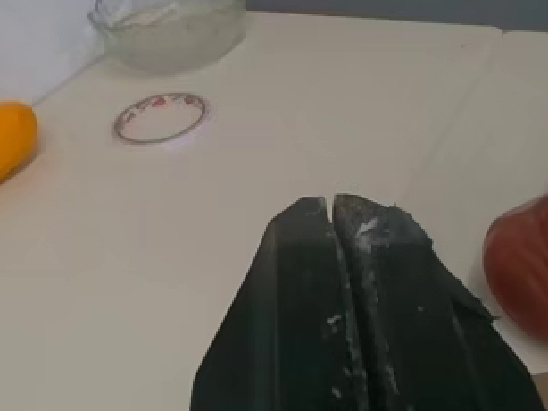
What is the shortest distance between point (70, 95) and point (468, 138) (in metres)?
0.375

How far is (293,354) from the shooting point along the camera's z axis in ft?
0.213

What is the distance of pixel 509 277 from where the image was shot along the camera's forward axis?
335 millimetres

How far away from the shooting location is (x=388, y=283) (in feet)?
0.237

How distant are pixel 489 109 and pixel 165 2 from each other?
399 millimetres

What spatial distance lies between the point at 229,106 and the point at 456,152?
0.203 meters

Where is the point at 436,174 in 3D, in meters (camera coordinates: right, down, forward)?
(0.109, -0.021, 0.475)

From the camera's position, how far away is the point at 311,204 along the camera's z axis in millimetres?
90

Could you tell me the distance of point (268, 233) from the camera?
8.3cm

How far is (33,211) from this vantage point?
52.7 cm

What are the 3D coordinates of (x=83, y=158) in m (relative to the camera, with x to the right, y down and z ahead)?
(-0.155, -0.039, 0.574)

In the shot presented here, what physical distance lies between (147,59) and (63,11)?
0.318 ft

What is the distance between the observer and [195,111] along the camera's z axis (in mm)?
598

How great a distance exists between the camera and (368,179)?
482mm

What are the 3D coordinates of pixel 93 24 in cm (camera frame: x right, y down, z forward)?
(-17.2, -17.3, 66.1)

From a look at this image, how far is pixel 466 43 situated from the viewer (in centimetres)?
61.7

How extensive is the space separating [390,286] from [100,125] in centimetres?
56.5
